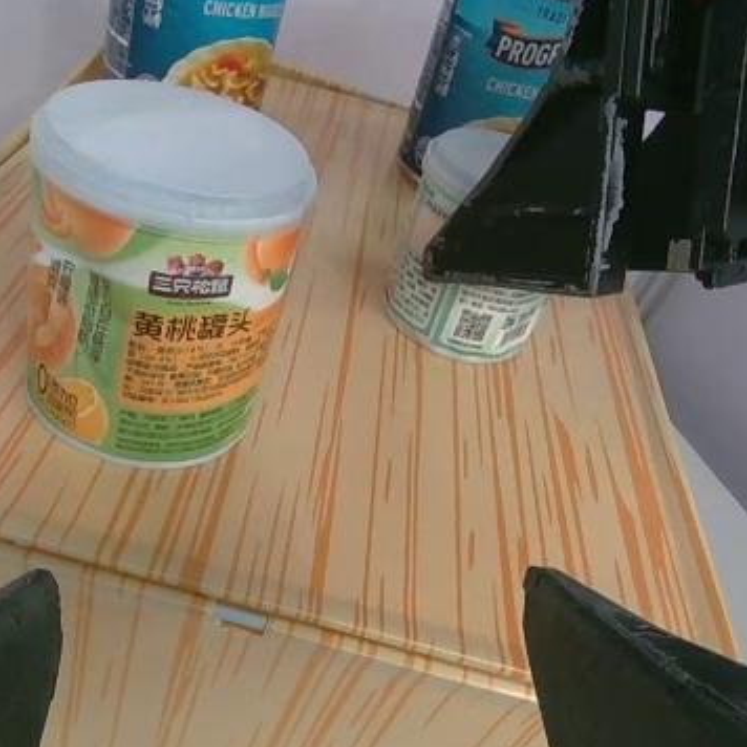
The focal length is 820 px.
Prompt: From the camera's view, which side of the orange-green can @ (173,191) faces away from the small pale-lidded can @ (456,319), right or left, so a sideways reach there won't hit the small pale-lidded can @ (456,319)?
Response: left

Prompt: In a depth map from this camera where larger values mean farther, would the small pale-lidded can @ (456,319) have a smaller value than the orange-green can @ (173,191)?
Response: no

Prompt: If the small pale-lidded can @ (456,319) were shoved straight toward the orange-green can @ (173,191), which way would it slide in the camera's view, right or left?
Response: left

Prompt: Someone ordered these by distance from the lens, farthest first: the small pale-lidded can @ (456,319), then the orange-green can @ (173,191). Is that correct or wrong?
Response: correct

